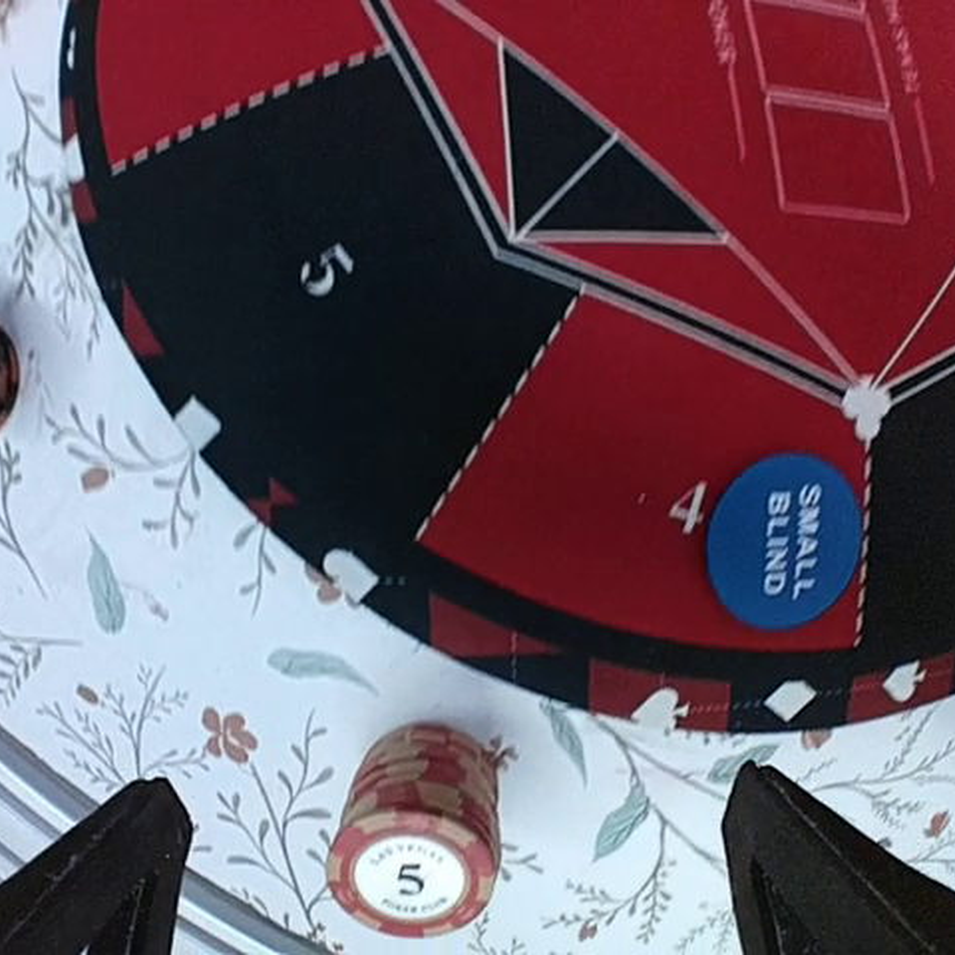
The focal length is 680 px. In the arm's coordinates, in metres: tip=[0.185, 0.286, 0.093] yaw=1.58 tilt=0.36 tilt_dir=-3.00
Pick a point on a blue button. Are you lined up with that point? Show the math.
Blue button: at (786, 526)
Going straight down, the gripper lands at: (466, 644)
Offset right in the image ≈ 0.088 m
Offset up in the image ≈ 0.029 m
Image right, in the arm's axes = (cos(yaw), sin(yaw)) = (cos(1.58), sin(1.58)) = (-0.009, 1.000)
Image up, in the arm's axes = (-sin(yaw), cos(yaw)) = (-1.000, -0.009)
Move = offset right × image right + offset up × image up = 0.088 × (-0.009, 1.000) + 0.029 × (-1.000, -0.009) = (-0.030, 0.088) m
New position = tip + move = (0.185, 0.286) + (-0.030, 0.088) = (0.155, 0.374) m
Length of the move = √((-0.030)² + 0.088²) = 0.093 m
Lined up (within 0.02 m)? 0.093 ≥ 0.02, so no
